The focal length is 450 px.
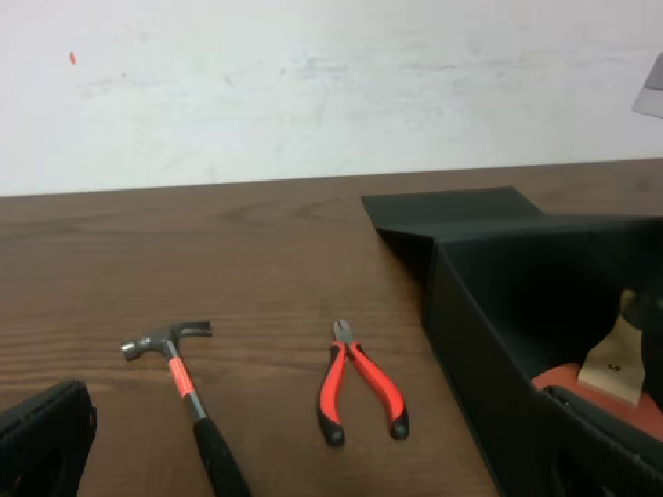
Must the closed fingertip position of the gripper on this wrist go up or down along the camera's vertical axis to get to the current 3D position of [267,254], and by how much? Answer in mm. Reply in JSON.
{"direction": "up", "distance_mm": 28}

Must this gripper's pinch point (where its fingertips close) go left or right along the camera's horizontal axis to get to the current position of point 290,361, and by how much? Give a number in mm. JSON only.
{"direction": "left", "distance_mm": 26}

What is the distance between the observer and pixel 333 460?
0.262 metres

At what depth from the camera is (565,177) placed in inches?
24.03

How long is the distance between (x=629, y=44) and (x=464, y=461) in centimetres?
57.3

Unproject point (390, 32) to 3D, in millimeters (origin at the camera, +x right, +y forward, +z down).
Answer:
(68, 530, -254)

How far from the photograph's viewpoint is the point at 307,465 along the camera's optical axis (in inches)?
10.22

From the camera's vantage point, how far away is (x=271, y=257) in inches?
17.72

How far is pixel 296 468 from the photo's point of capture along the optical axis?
0.846 ft

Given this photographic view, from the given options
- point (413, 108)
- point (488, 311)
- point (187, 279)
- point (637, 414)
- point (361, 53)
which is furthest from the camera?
point (413, 108)

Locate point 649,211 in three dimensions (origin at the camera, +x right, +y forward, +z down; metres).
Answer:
(0.364, 0.524, -0.042)

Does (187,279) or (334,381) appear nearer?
(334,381)

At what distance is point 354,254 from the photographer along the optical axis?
17.82 inches

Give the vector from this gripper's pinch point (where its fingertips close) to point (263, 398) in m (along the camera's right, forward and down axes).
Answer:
(-0.042, 0.207, 0.068)

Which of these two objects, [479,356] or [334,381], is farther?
[334,381]

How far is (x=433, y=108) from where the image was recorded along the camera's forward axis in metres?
0.583

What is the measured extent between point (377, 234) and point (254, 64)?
251 millimetres

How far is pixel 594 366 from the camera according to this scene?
0.982 feet

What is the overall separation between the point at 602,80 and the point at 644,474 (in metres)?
0.660

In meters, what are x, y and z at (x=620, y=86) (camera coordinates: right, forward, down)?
(0.379, 0.599, -0.213)

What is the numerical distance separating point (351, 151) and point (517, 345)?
1.142 feet

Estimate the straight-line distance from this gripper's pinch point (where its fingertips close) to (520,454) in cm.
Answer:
17.5

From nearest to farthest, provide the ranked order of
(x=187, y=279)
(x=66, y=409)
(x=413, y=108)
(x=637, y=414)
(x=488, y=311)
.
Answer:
(x=66, y=409)
(x=637, y=414)
(x=488, y=311)
(x=187, y=279)
(x=413, y=108)

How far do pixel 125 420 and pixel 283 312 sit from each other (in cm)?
14.4

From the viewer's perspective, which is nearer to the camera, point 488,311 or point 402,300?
point 488,311

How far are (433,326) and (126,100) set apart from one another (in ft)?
1.461

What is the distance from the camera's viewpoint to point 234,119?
0.559 m
